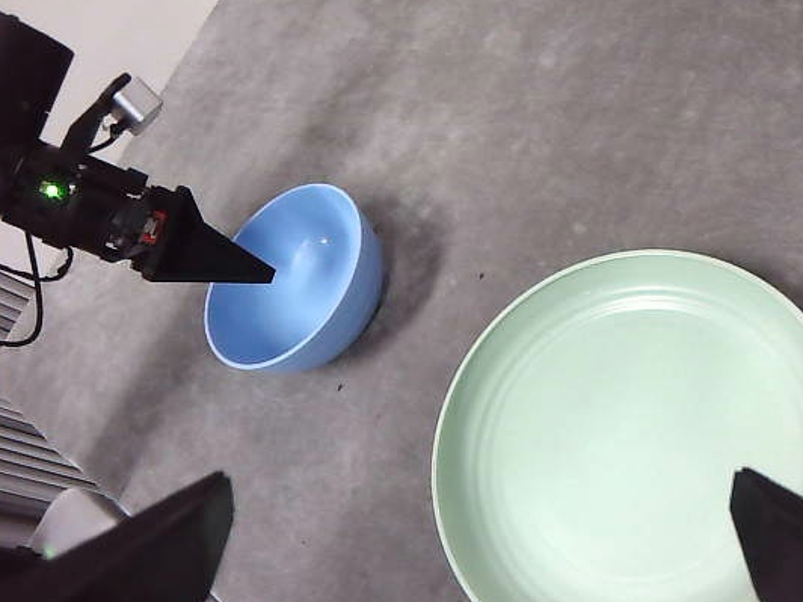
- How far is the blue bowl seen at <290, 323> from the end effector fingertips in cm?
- 39.0 cm from the fingertips.
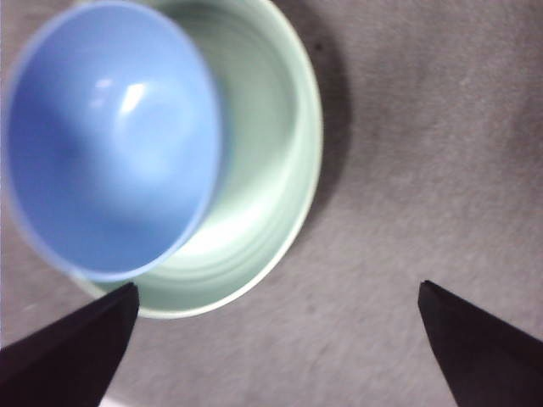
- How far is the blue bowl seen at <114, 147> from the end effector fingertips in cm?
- 18.1 cm from the fingertips.
